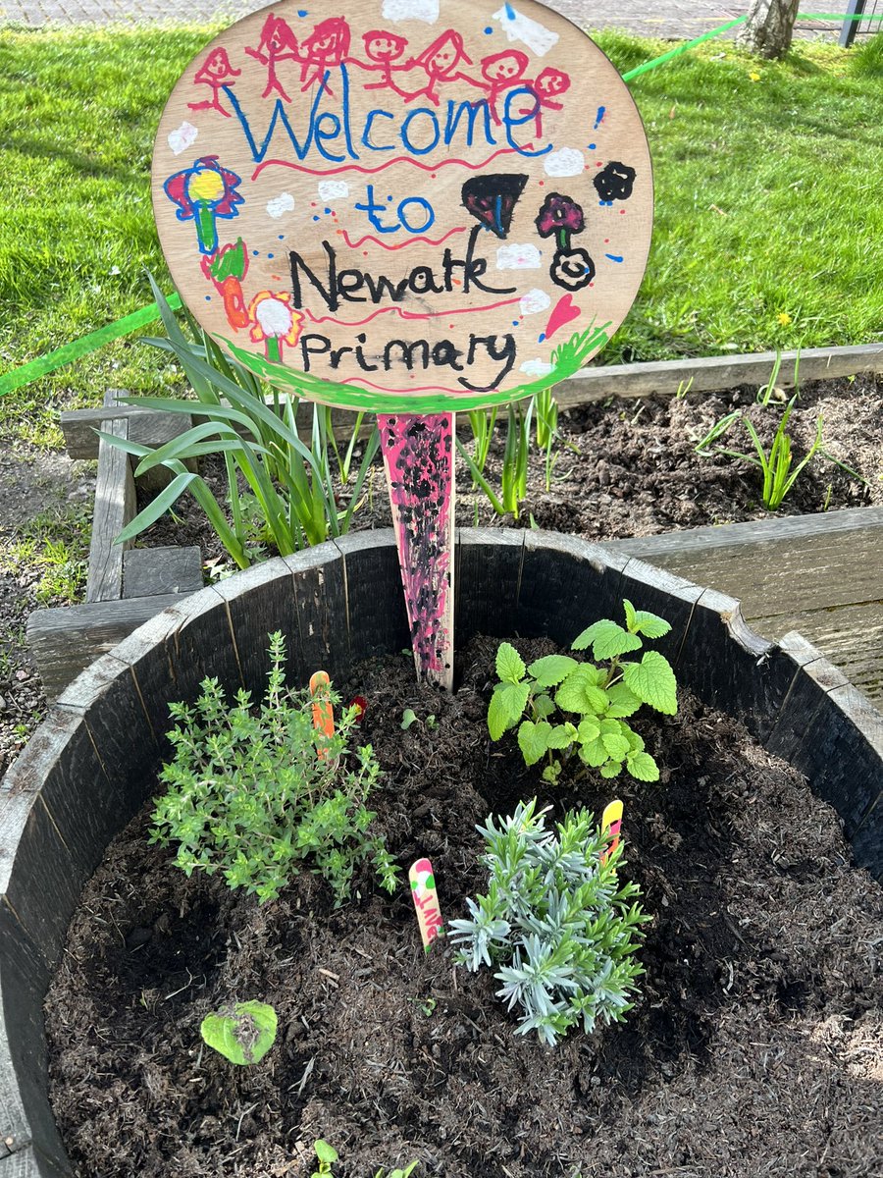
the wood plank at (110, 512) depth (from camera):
1.5 metres.
